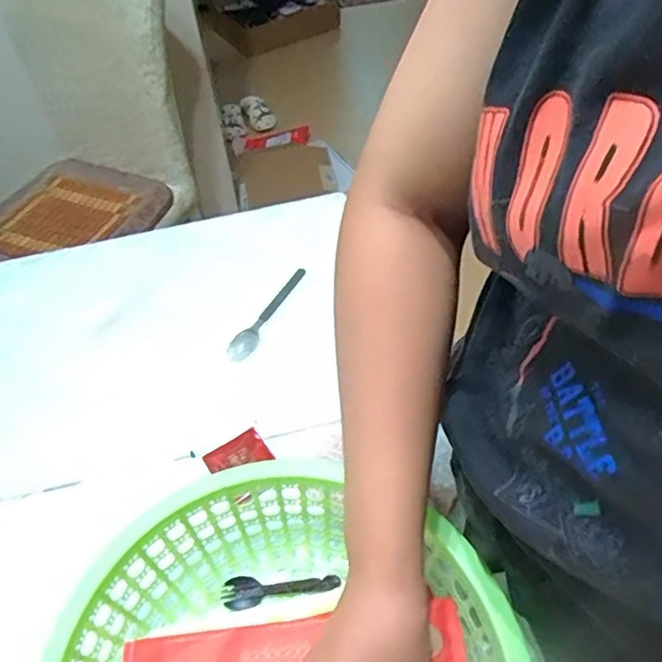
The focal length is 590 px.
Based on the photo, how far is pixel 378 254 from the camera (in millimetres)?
350

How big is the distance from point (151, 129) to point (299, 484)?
102.2cm

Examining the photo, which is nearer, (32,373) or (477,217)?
(477,217)

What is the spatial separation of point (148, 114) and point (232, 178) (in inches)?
32.86

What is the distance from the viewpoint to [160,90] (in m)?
1.256

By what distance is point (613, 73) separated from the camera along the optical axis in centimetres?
18.7

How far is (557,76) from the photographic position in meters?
0.205

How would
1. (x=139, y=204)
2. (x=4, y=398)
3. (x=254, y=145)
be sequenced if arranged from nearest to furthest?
(x=4, y=398), (x=139, y=204), (x=254, y=145)

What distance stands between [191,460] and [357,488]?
0.293 m

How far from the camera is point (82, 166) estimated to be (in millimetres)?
1430

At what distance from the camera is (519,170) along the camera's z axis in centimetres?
22.5

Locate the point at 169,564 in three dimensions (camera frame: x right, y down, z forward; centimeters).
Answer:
(-13.4, 19.4, 47.7)

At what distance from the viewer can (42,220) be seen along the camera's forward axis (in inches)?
51.85

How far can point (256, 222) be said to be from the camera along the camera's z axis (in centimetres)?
82.9

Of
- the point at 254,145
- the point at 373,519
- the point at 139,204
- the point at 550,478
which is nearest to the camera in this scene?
the point at 550,478

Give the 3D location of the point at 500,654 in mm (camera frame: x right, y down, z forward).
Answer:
(114, 217, 390)

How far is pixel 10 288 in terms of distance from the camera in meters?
0.763

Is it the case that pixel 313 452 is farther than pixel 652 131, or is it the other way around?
pixel 313 452

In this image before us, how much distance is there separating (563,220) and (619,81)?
0.045m

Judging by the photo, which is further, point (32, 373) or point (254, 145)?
point (254, 145)

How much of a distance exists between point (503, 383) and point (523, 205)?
0.133 m

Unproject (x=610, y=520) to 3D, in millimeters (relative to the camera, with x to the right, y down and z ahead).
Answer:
(127, 86, 268)

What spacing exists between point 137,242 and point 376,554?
2.039 ft
